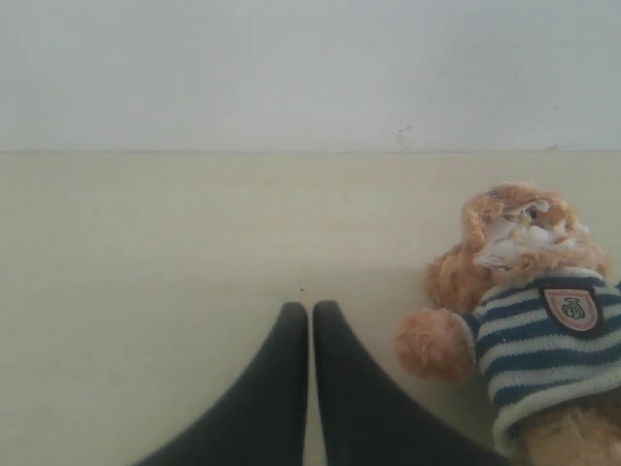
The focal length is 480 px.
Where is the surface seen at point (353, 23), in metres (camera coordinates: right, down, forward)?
(0.056, -0.232, 0.594)

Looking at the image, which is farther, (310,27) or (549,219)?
(310,27)

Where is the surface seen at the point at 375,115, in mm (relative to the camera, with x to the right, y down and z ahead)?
(93, -133, 660)

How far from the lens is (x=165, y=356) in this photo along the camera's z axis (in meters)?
0.36

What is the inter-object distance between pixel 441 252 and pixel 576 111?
1.134 feet

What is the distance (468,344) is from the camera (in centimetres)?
30.2

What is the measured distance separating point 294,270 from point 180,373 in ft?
0.47

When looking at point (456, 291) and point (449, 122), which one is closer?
point (456, 291)

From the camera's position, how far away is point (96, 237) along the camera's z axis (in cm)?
49.8

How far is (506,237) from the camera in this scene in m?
0.35

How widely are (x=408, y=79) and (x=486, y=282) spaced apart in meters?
0.37

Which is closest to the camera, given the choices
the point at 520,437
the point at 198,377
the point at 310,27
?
the point at 520,437

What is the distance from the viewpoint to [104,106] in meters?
0.65

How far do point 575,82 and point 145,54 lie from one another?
0.56 meters

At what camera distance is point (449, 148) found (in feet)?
2.26

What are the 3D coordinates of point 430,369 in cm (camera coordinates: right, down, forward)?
(7.6, 9.9, 30.0)

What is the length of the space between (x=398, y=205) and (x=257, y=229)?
168 mm

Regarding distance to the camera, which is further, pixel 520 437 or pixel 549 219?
pixel 549 219

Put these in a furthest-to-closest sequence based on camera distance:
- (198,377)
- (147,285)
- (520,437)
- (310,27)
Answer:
(310,27)
(147,285)
(198,377)
(520,437)

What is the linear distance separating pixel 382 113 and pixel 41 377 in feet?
1.64

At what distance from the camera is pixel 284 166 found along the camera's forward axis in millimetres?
647

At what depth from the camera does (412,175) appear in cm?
62.5

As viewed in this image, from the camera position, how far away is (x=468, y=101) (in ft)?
2.13
